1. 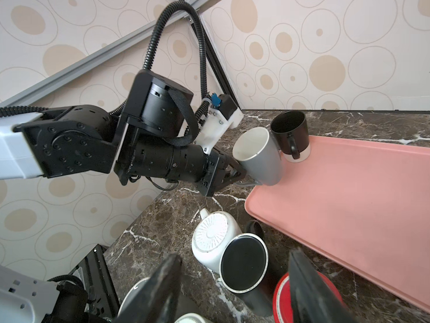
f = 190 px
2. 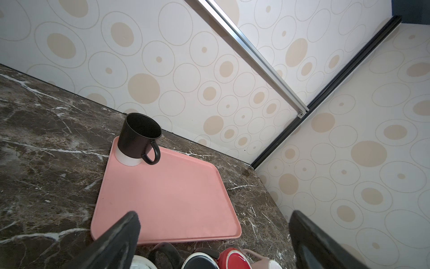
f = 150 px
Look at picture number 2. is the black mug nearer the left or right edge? Left
